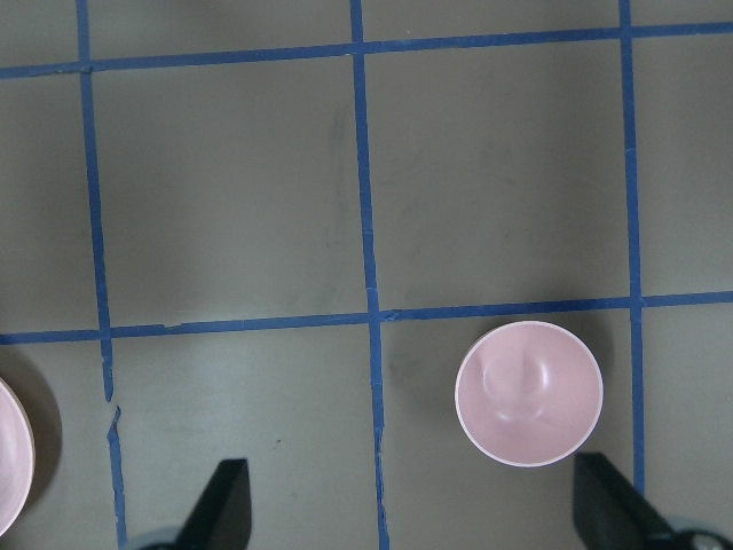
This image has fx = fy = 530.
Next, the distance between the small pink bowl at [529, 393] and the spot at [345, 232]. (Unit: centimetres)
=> Just about 22.0 centimetres.
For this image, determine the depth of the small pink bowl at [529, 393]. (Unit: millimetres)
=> Roughly 477 millimetres.
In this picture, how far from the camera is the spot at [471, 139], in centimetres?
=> Looks like 46.8 centimetres.
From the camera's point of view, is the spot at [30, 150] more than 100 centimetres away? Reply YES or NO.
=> NO
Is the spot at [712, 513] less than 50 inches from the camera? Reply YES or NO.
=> YES
